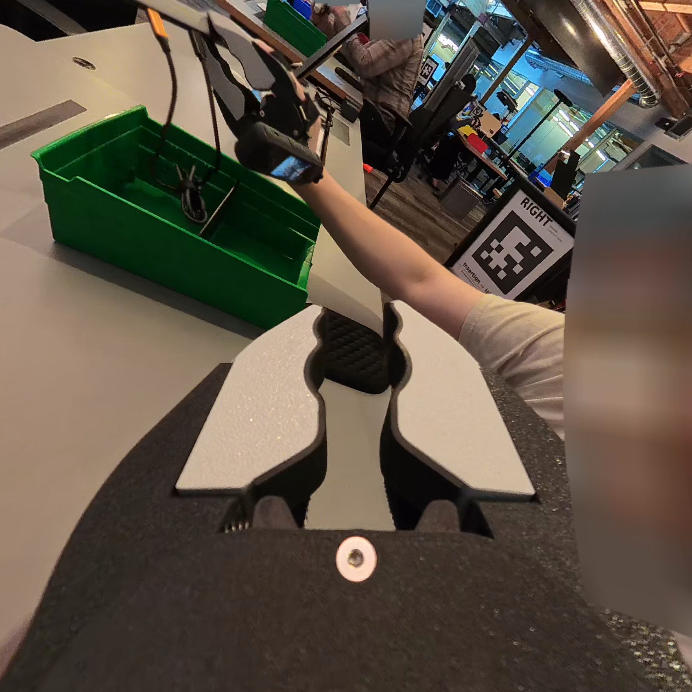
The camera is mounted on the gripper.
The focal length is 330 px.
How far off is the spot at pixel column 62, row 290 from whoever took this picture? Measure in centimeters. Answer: 34.9 centimeters
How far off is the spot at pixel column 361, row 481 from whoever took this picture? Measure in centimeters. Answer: 40.9 centimeters
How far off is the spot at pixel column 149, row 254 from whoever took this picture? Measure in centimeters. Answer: 37.5 centimeters
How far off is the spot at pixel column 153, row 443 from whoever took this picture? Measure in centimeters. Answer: 7.4 centimeters
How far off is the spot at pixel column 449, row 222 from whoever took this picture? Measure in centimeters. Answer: 402.5 centimeters
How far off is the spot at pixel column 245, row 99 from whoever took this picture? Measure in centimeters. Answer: 36.1 centimeters
